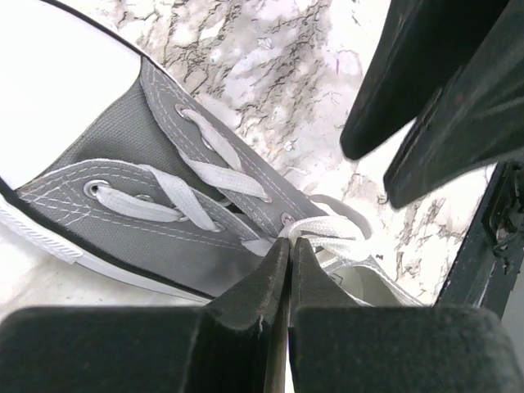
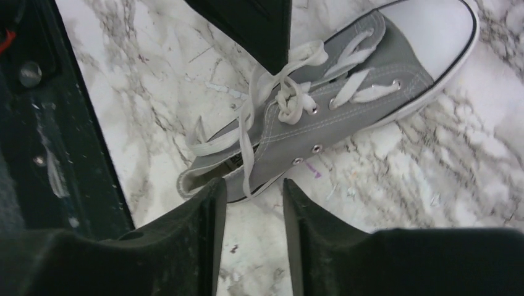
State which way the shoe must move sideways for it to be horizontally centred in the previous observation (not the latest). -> Right
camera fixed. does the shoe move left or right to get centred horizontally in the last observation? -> Left
